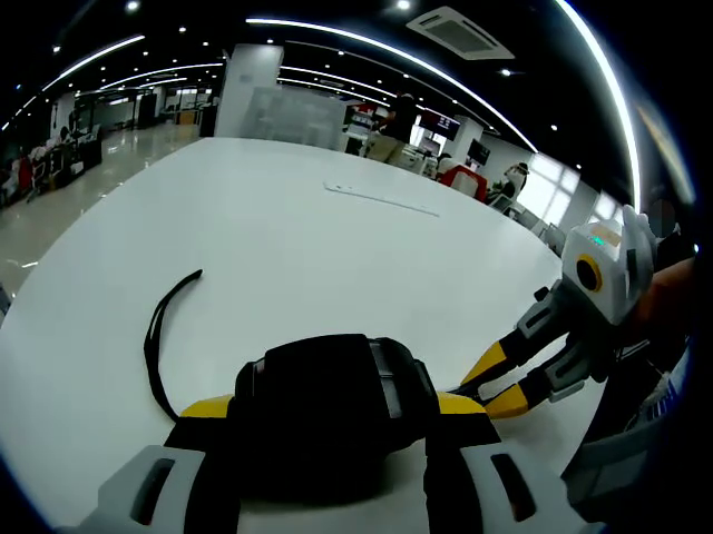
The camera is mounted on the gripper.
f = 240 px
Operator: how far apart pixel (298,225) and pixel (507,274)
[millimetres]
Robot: Somewhere around 432 mm.
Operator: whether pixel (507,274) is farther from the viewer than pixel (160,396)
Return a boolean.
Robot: true
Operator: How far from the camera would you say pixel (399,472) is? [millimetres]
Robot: 111 mm or so.
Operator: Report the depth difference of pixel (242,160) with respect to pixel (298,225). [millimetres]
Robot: By about 192 mm.
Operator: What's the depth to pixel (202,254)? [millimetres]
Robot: Roughly 212 mm from the viewpoint.
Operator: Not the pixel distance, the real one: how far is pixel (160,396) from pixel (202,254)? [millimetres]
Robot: My estimate is 153 mm.
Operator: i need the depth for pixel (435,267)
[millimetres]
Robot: I'd estimate 328 mm.
